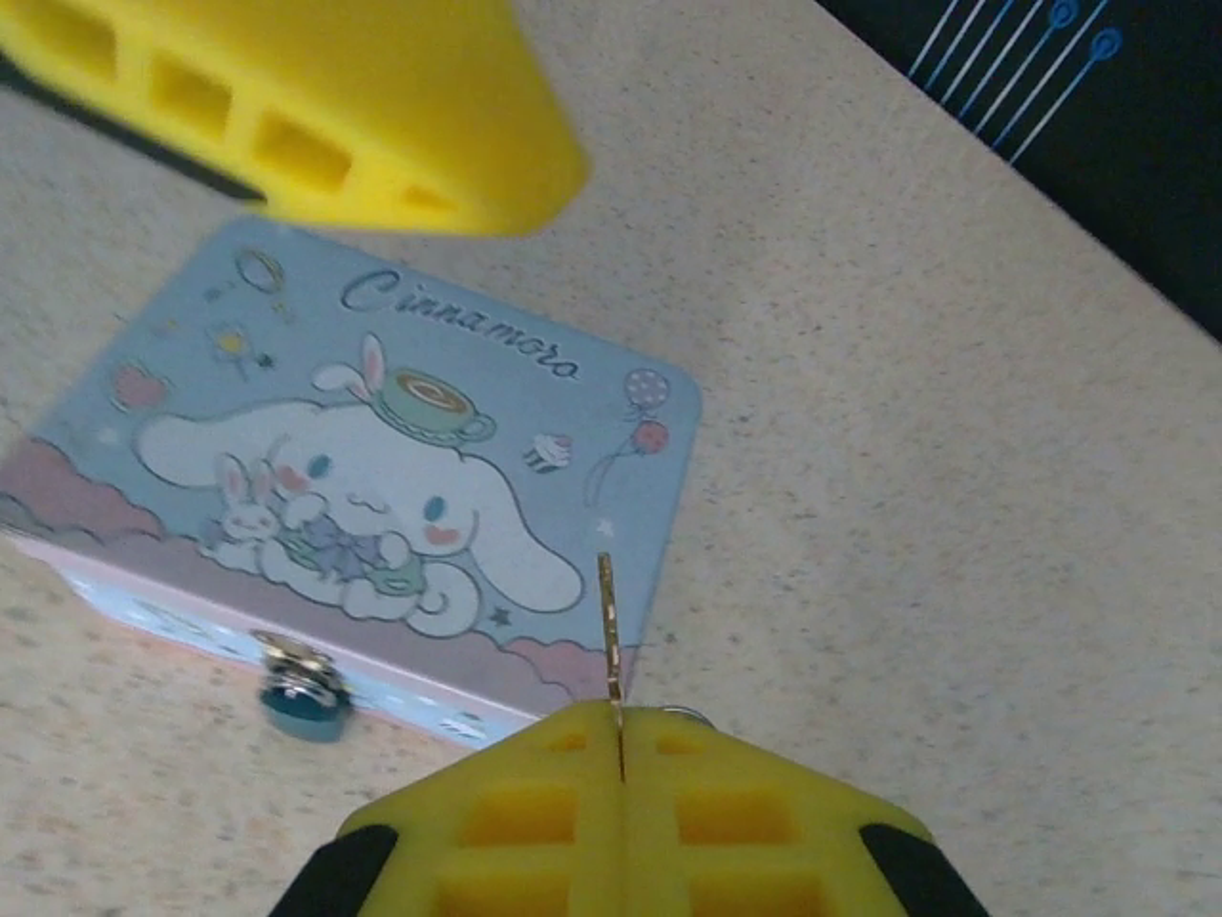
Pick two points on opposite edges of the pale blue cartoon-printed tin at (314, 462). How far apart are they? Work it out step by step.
Real span ≈ 17.3 cm
Opposite edges: (83, 377), (653, 587)
Span in the image = √((653 - 83)² + (587 - 377)²) = 607 px
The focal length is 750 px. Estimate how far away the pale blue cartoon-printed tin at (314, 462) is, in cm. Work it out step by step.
Depth = focal length × real span / span in the image = 750 × 17.3 / 607 = 21.4 cm
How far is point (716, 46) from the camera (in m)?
0.537
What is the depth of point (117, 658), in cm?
24.2
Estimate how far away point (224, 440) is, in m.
0.209
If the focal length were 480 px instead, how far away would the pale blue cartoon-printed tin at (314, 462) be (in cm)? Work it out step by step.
Depth = focal length × real span / span in the image = 480 × 17.3 / 607 = 13.7 cm
